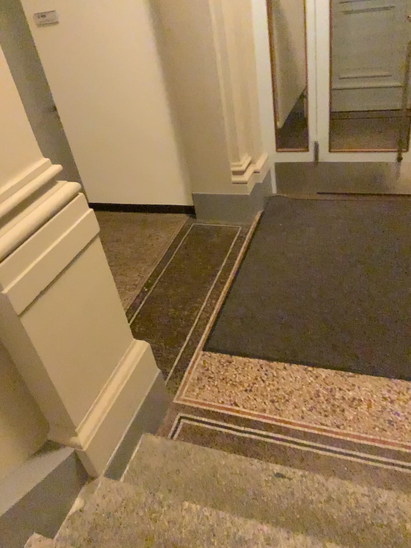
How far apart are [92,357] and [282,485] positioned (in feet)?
3.23

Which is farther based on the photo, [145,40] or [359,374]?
[145,40]

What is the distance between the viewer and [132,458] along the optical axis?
6.99 feet

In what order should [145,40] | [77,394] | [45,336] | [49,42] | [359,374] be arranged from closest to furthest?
[45,336]
[77,394]
[359,374]
[145,40]
[49,42]

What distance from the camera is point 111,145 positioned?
4.15 meters

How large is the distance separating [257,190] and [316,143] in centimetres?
65

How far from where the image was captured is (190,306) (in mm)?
3230

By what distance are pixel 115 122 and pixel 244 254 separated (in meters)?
1.64

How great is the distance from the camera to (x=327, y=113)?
3887mm

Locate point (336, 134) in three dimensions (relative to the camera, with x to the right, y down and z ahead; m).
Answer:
(1.26, -1.27, 4.35)

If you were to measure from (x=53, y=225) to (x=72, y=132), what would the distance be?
115 inches

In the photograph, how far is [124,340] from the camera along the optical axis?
85.9 inches

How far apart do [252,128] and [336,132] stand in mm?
1032

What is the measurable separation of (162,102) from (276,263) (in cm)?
161

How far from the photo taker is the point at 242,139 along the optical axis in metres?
3.88

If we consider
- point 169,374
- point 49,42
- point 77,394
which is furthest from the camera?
point 49,42

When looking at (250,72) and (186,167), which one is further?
(186,167)

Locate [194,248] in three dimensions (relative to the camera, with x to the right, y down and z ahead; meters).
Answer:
(-0.08, -0.17, 3.84)

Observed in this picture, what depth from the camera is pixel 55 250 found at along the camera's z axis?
1.61m

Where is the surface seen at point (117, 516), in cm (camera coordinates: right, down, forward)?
(-34, 98, 181)

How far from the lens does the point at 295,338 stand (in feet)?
9.23

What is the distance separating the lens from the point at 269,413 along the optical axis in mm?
2424
